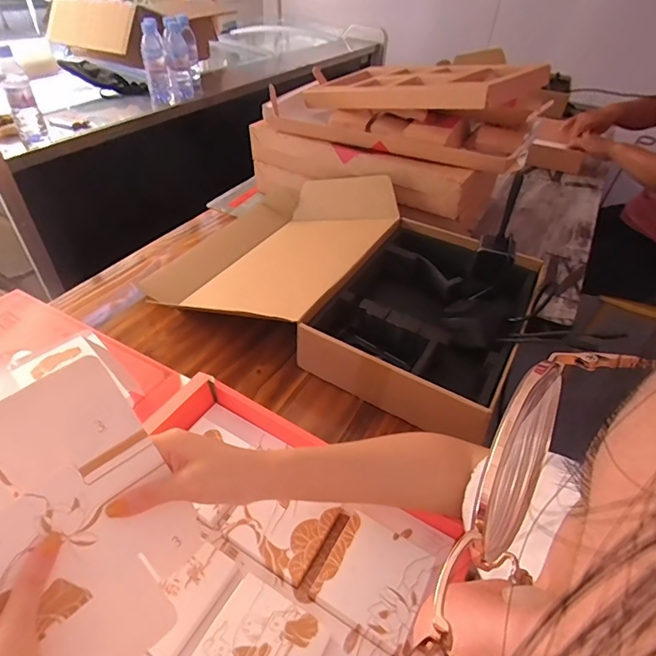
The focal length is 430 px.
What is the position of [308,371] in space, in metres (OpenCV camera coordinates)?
(-0.028, 0.062, 0.620)

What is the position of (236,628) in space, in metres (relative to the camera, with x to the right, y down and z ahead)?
(-0.074, 0.241, 0.347)

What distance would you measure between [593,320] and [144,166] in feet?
5.99

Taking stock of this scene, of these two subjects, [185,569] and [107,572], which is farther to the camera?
[185,569]

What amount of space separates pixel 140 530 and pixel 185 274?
0.52m

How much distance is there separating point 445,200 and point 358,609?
0.69m

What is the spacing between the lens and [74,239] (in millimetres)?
1900

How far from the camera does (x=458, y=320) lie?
617mm

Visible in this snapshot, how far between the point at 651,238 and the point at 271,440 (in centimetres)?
142.0

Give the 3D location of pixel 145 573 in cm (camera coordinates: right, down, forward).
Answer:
(-13.7, 18.4, 32.4)

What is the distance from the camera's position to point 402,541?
0.41 m

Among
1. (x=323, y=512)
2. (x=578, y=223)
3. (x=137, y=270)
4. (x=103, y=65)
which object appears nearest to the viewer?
(x=323, y=512)

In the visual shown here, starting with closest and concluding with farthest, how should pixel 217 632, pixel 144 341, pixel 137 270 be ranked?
pixel 217 632 → pixel 144 341 → pixel 137 270

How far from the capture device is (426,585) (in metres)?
0.38

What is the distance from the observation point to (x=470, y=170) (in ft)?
2.74

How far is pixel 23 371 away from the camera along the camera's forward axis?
0.53m

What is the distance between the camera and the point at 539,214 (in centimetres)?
102.7

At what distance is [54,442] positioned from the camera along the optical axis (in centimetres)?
30.3

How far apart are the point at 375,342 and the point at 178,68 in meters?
1.20

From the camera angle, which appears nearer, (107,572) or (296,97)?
(107,572)

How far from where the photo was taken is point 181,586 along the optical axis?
36.8cm

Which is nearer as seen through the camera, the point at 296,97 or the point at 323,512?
the point at 323,512

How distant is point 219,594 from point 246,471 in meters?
0.12
